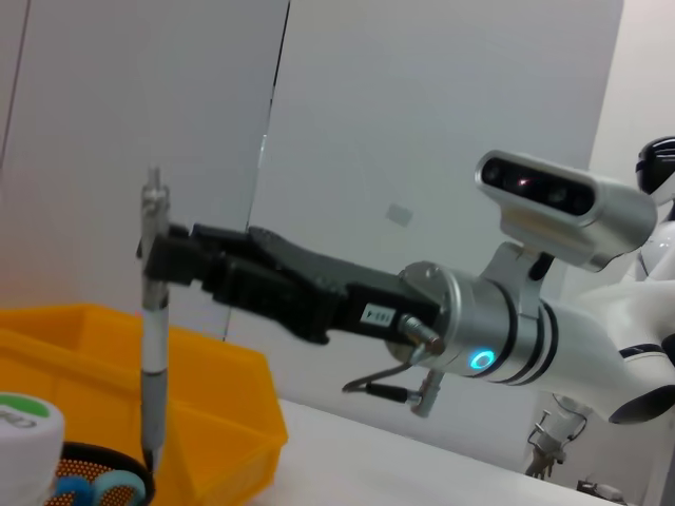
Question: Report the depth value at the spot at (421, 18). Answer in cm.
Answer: 78.5 cm

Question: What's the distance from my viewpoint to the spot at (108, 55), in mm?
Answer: 546 mm

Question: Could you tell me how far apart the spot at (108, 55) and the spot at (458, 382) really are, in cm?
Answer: 52.3 cm

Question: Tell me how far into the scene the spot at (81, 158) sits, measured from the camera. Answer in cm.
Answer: 54.5 cm

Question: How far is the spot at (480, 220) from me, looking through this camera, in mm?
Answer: 771 mm

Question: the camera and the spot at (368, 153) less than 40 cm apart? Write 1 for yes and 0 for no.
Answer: 0

